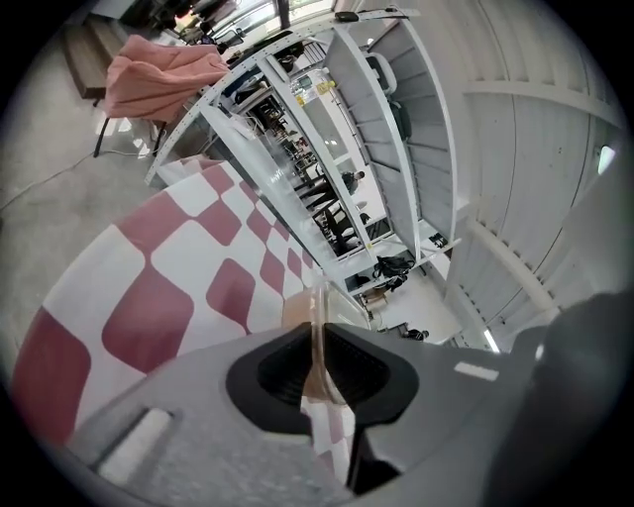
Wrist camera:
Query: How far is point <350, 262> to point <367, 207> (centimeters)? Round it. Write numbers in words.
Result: three hundred eighteen centimetres
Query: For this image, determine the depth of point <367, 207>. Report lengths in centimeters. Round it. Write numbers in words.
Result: four hundred fifty-seven centimetres
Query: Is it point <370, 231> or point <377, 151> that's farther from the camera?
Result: point <370, 231>
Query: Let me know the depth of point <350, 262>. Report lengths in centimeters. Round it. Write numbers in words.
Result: two hundred nine centimetres
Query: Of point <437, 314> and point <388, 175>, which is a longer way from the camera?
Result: point <437, 314>
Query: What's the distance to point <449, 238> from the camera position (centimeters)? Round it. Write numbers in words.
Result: one hundred thirty-two centimetres
